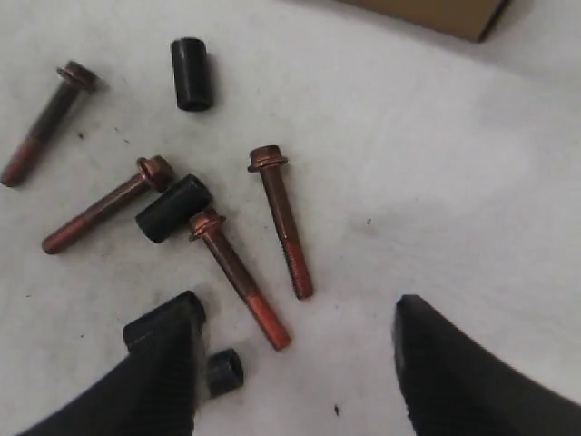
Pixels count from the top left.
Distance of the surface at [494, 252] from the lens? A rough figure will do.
Seen from the camera, the surface at [494, 252] lies at a depth of 19 centimetres.
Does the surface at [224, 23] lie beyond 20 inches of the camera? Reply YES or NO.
NO
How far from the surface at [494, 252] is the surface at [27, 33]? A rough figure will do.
The real-world distance between the surface at [27, 33] and the surface at [494, 252] is approximately 23 centimetres.
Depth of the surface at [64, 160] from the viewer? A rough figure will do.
The surface at [64, 160] sits 20 centimetres from the camera.
